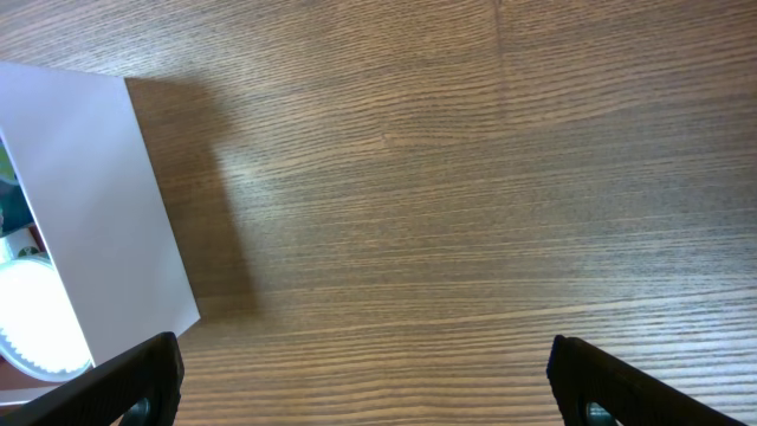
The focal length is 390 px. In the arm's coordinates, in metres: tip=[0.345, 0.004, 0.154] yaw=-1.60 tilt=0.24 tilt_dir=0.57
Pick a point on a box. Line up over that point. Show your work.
Box: pixel (69, 128)
Going straight down, the gripper lands at: (411, 208)
Offset right in the image ≈ -0.197 m
Offset up in the image ≈ 0.051 m
Image right, in the arm's axes = (cos(yaw), sin(yaw)) = (cos(-1.60), sin(-1.60)) = (-0.029, -1.000)
Image up, in the arm's axes = (-sin(yaw), cos(yaw)) = (1.000, -0.029)
Move = offset right × image right + offset up × image up = -0.197 × (-0.029, -1.000) + 0.051 × (1.000, -0.029) = (0.057, 0.196) m
New position = tip + move = (0.345, 0.004) + (0.057, 0.196) = (0.402, 0.200) m
Distance to move = √(0.057² + 0.196²) = 0.204 m
Lined up before moving (within 0.02 m)? 0.204 ≥ 0.02, so no
